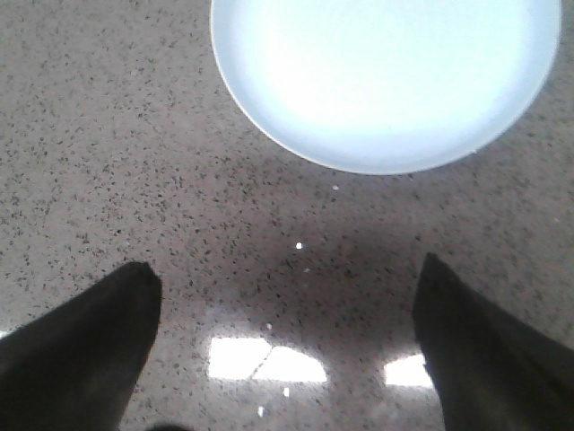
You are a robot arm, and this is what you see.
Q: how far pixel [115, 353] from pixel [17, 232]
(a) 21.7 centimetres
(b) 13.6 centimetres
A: a
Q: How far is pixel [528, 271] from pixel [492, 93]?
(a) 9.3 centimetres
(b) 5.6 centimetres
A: a
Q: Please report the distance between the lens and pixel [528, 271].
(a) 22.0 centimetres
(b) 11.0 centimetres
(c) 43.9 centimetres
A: a
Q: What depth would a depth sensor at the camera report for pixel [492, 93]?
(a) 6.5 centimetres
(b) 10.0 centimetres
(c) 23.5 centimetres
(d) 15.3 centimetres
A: c
